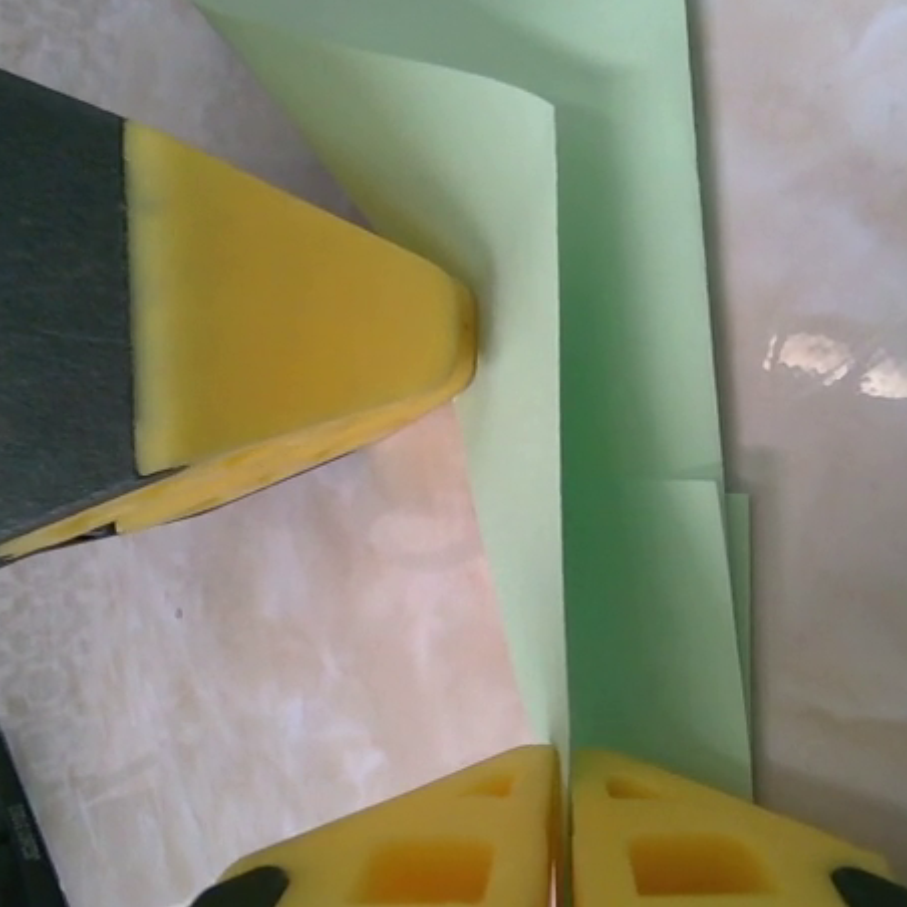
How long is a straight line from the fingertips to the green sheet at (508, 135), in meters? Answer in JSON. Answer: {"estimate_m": 0.080}
